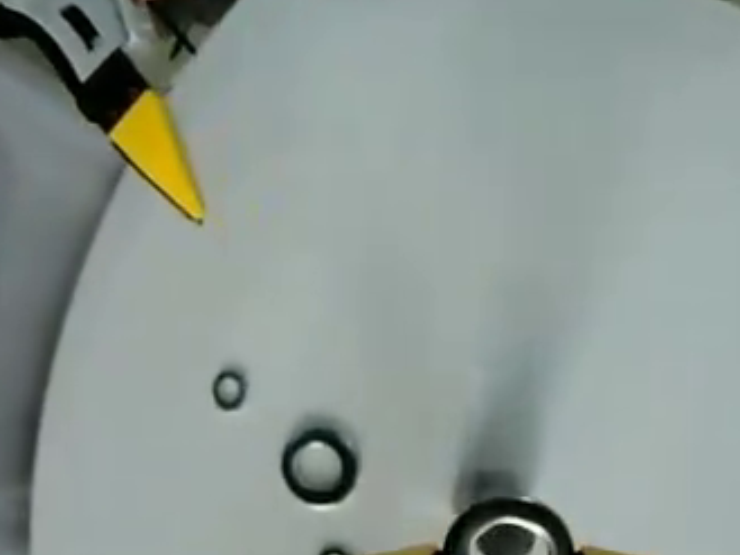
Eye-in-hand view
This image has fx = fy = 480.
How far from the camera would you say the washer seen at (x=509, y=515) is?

11.5 cm

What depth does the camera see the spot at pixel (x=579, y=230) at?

21.3 cm

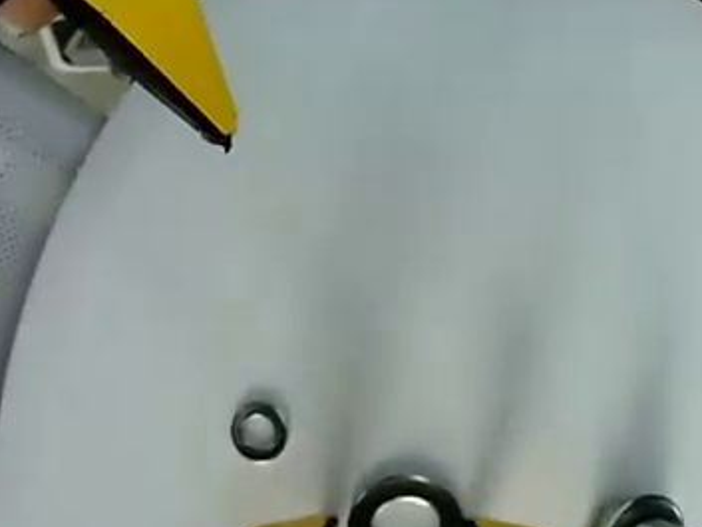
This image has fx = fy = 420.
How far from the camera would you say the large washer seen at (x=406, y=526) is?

11.0 cm

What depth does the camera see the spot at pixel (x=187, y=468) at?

12.3 cm

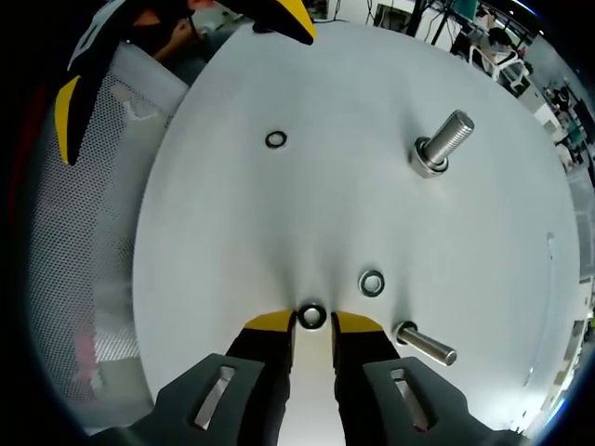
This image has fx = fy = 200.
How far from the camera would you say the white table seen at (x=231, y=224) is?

13.7 cm

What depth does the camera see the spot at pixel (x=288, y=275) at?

12.9 cm

